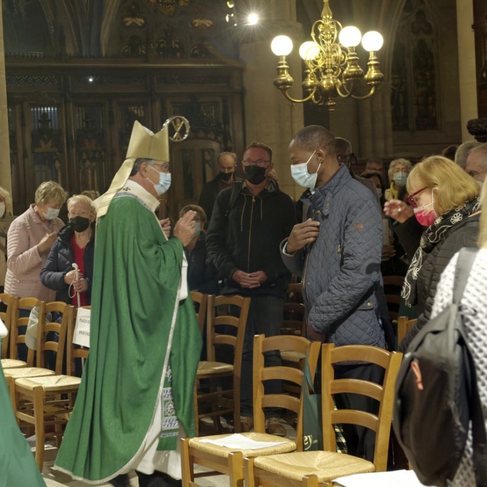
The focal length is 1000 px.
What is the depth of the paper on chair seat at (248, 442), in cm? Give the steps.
Edge pixels: (199, 441), (287, 441)
True size ≈ 37.7 cm
Size in the image = 287 - 199 = 88 px
Depth = focal length × true size / size in the image = 1000 × 37.7 / 88 = 428.4 cm
